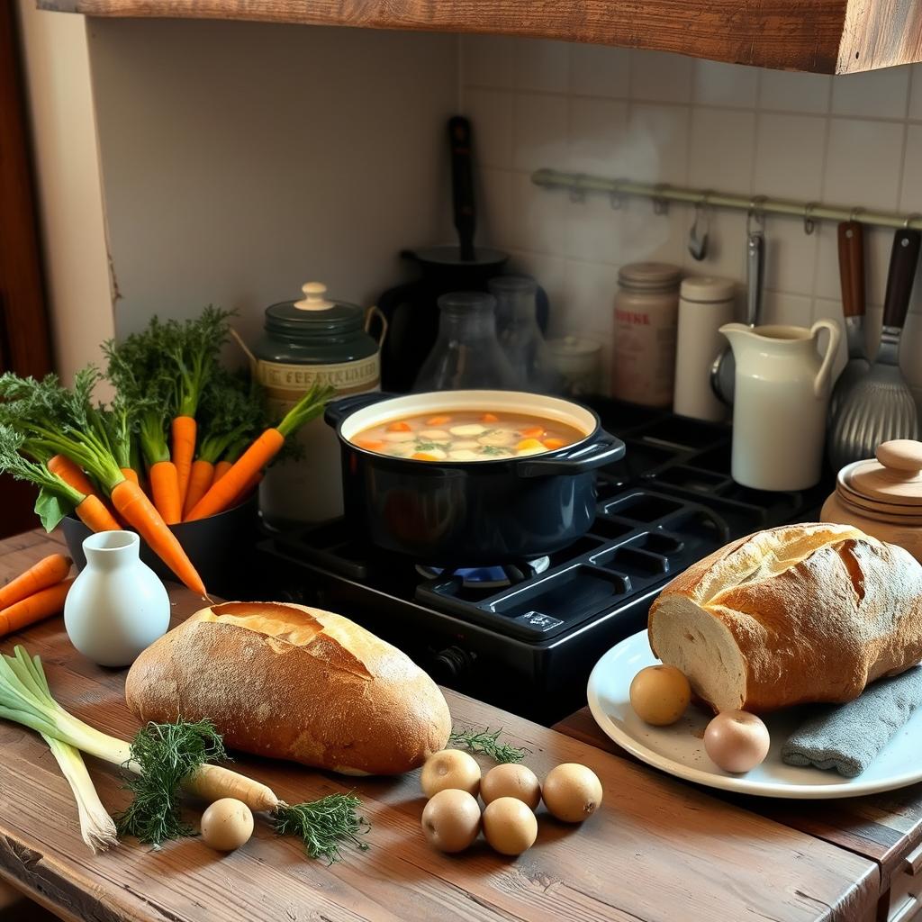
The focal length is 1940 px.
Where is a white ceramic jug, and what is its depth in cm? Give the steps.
Pixel: (781, 403)
Opposite edges: (775, 488), (784, 328)
Apparent span = √((784 - 775)² + (488 - 328)²) = 160 px
Real span ≈ 16.6 cm
Distance = focal length · real span / apparent span = 1940 · 16.6 / 160 = 201.3 cm
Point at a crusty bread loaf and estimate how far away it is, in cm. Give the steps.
Pixel: (294, 688)
Opposite edges: (142, 655), (449, 724)
Apparent span = √((449 - 142)² + (724 - 655)²) = 315 px
Real span ≈ 25.5 cm
Distance = focal length · real span / apparent span = 1940 · 25.5 / 315 = 157.0 cm
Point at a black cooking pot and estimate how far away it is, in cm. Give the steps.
Pixel: (472, 487)
Opposite edges: (345, 478), (593, 490)
Apparent span = √((593 - 345)² + (490 - 478)²) = 248 px
Real span ≈ 22.8 cm
Distance = focal length · real span / apparent span = 1940 · 22.8 / 248 = 178.4 cm
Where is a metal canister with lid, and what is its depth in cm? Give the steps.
Pixel: (292, 375)
Opposite edges: (299, 520), (320, 284)
Apparent span = √((320 - 299)² + (520 - 284)²) = 237 px
Real span ≈ 25.0 cm
Distance = focal length · real span / apparent span = 1940 · 25.0 / 237 = 204.6 cm
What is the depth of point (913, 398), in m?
2.007
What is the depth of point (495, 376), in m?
2.113
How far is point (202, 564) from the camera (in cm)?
187.9
